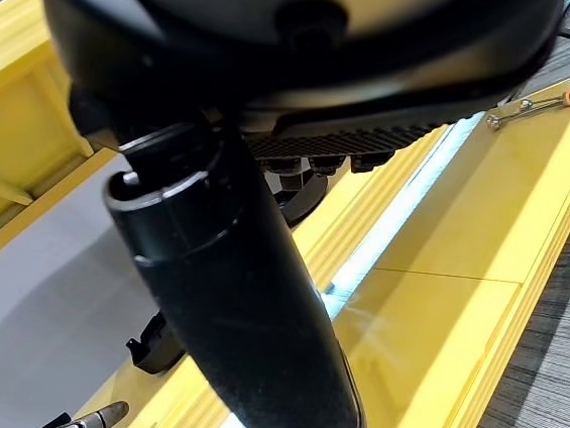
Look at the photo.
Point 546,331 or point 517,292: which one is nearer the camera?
point 517,292
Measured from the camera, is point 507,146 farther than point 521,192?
yep
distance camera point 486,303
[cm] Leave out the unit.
49.8
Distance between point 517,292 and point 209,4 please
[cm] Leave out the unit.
59.9
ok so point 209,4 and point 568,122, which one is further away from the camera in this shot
point 568,122
